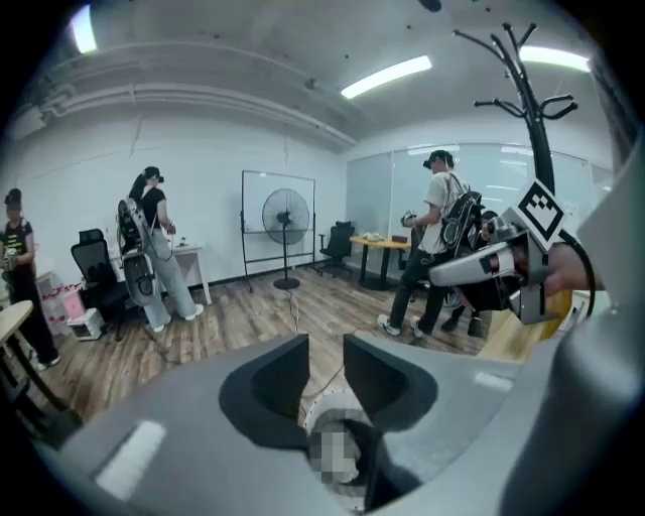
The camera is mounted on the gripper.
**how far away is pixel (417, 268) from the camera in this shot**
Around 41.3 in

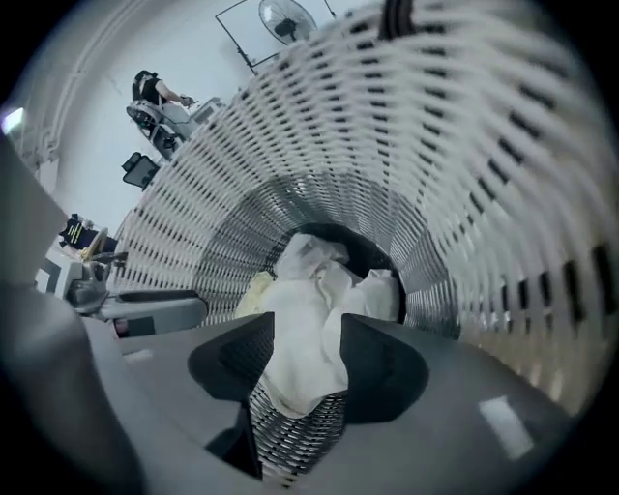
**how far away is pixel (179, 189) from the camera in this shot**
Around 7.1 in

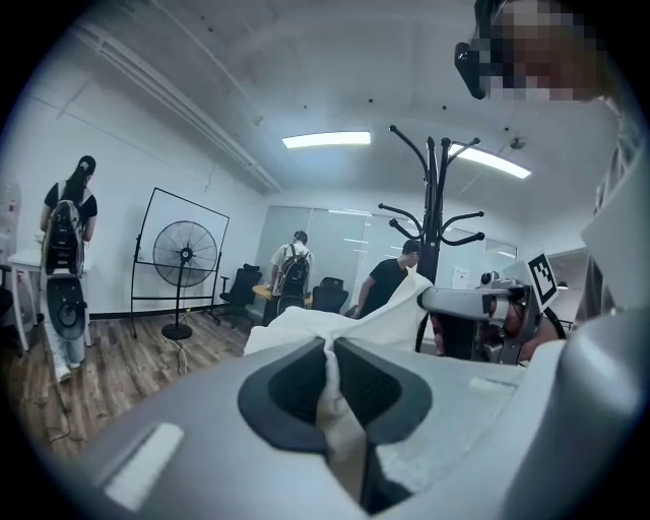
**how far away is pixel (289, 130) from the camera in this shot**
Around 86.6 in

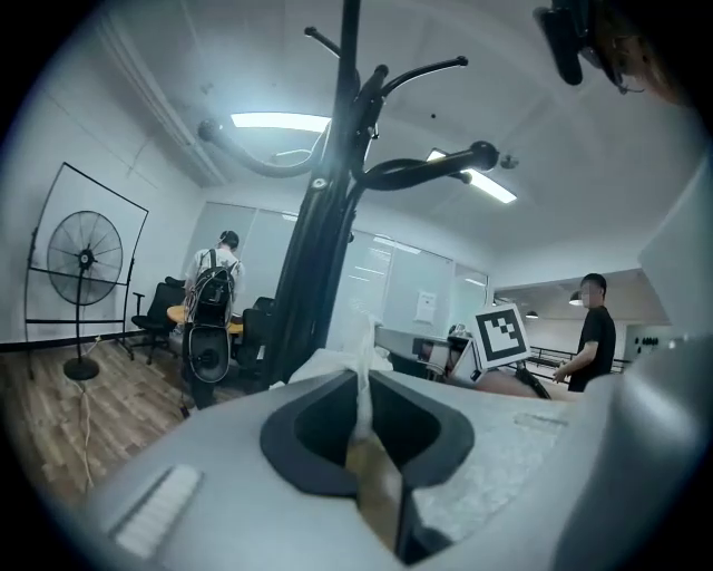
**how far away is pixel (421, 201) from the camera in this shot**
Around 99.7 in

